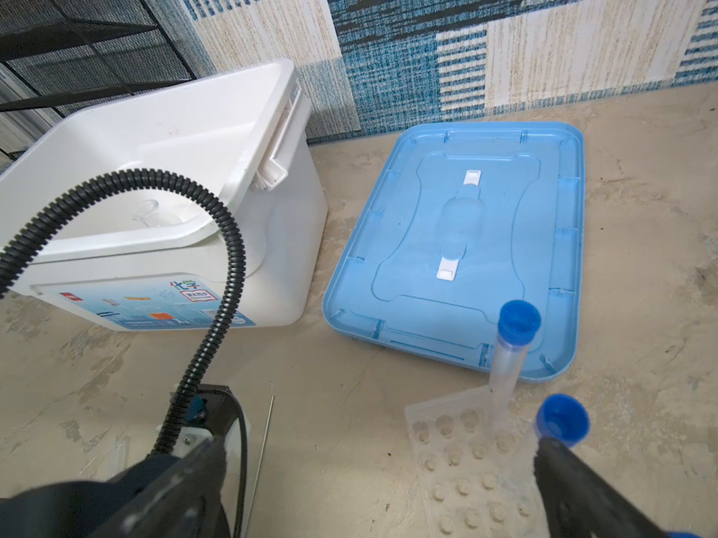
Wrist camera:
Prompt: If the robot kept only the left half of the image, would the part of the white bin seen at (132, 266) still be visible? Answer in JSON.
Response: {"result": "yes"}

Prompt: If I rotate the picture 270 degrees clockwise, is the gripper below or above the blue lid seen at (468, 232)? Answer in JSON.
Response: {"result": "below"}

